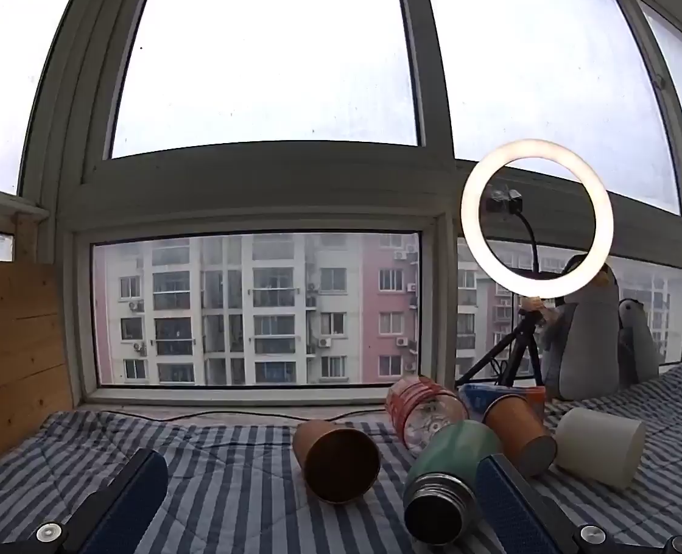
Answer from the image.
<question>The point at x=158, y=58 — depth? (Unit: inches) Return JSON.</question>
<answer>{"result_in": 24.3}</answer>
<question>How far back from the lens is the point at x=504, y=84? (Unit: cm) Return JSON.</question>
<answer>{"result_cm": 73.3}</answer>
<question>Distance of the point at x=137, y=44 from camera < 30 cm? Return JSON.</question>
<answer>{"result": false}</answer>
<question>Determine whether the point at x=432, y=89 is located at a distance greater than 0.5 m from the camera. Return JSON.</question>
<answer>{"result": true}</answer>
